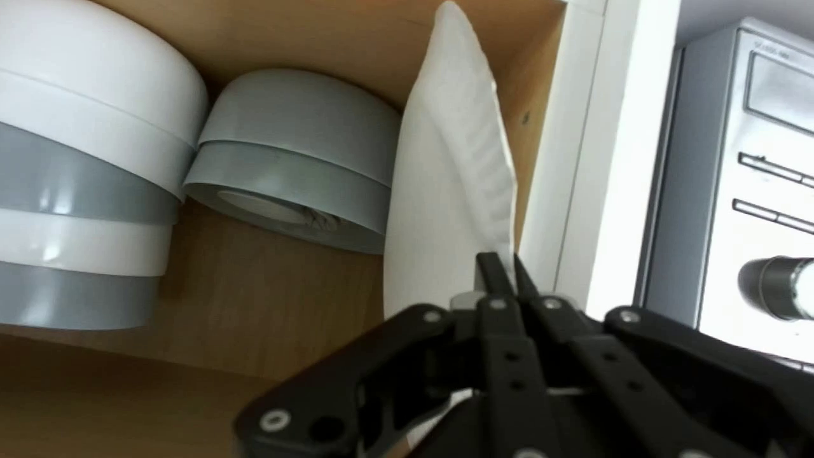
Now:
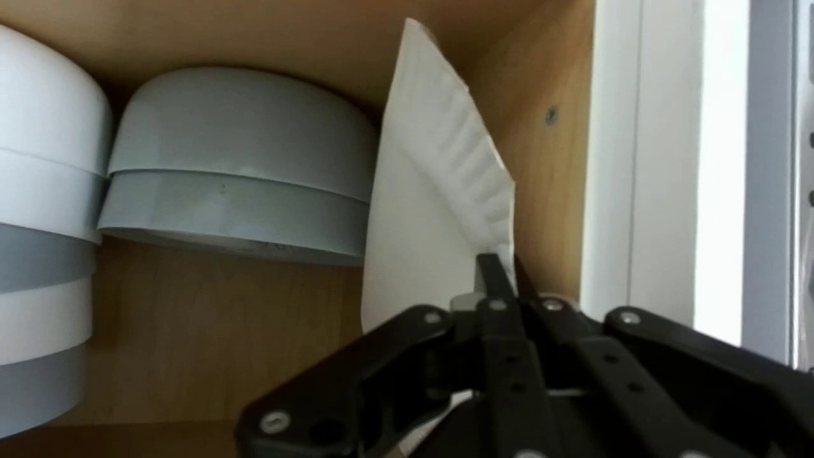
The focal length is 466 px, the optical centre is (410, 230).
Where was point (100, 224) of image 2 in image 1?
[185, 182]
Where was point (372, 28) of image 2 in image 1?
[408, 46]
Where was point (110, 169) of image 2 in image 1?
[200, 141]
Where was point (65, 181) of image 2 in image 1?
[166, 145]
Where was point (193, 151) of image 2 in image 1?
[263, 131]
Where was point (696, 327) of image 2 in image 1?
[597, 270]
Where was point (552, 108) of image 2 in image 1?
[527, 113]
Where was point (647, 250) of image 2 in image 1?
[578, 219]
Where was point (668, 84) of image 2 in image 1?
[607, 97]
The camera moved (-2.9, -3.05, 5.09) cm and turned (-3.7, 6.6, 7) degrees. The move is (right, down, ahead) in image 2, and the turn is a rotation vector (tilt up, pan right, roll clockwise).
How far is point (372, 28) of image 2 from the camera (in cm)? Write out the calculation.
In image 1: (408, 46)
Lens distortion: small
With the camera's turn undone = (408, 46) rotated by (3.7, -6.6, -7) degrees = (328, 13)
Shift in x = 328 - 372 = -44 px
Pixels from centre = 328 - 410 = -82 px
Depth = (focal length · move right - pixels from centre · move ahead) / shift = (466 · (-2.9) - (-82) · 5.09) / (-44) = (-1351.4 - (-417.38)) / (-44) = -934.02 / (-44) = 21.2 cm
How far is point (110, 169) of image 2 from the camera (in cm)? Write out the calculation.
In image 1: (200, 141)
Lens distortion: small
With the camera's turn undone = (200, 141) rotated by (3.7, -6.6, -7) degrees = (116, 135)
Shift in y = 135 - 169 = -34 px
Pixels from centre = 135 - 230 = -95 px
Depth = (focal length · move down - pixels from centre · move ahead) / shift = (466 · (-3.05) - (-95) · 5.09) / (-34) = (-1421.3 - (-483.55)) / (-34) = -937.75 / (-34) = 27.6 cm
